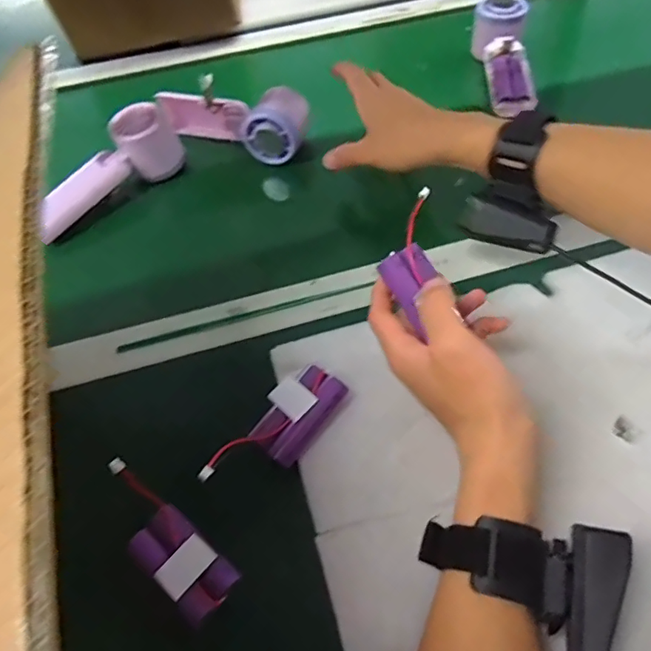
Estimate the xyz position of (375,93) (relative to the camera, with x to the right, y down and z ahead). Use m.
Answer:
(0.043, -0.197, 0.459)

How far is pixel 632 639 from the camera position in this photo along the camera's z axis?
0.902 feet

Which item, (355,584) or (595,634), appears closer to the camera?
(595,634)

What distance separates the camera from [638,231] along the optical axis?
339 mm

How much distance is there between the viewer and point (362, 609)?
293 mm

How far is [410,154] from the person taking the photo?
0.43 metres

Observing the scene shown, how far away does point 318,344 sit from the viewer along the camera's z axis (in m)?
0.40

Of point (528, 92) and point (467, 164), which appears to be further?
point (528, 92)

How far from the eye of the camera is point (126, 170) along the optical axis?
0.52 meters

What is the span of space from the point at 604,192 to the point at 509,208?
0.06 m

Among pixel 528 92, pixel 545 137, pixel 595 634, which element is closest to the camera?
pixel 595 634

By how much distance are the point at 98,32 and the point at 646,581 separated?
767 millimetres

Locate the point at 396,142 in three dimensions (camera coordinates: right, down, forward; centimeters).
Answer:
(5.8, -14.7, 43.4)

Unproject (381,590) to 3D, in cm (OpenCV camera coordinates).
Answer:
(3.1, 14.8, 29.6)

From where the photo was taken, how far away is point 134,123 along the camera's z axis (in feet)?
1.69

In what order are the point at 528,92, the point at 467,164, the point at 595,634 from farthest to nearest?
1. the point at 528,92
2. the point at 467,164
3. the point at 595,634

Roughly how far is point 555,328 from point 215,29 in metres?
0.56

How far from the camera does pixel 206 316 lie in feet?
1.43

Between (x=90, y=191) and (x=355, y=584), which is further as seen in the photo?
(x=90, y=191)

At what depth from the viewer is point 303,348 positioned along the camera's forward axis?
0.40m

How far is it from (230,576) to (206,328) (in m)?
0.19

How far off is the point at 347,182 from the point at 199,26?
0.993 ft

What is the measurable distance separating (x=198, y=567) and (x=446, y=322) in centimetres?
19.7
